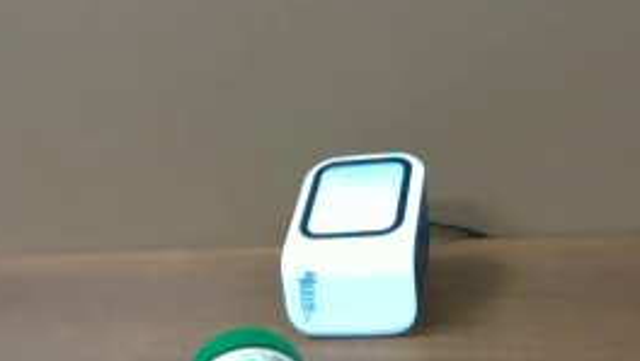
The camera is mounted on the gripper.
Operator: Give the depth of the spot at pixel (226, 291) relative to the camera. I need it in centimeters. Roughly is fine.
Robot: 62 centimeters.
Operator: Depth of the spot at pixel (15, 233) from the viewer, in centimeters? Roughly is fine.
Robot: Looks like 78 centimeters.
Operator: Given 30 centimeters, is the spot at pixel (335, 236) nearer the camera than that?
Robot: no
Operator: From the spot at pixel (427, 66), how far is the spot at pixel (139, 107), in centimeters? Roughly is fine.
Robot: About 25 centimeters apart.
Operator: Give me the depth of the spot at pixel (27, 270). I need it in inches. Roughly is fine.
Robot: 29 inches.
